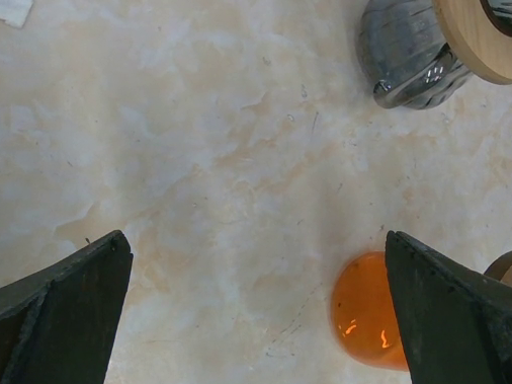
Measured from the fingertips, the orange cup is 21 cm away.
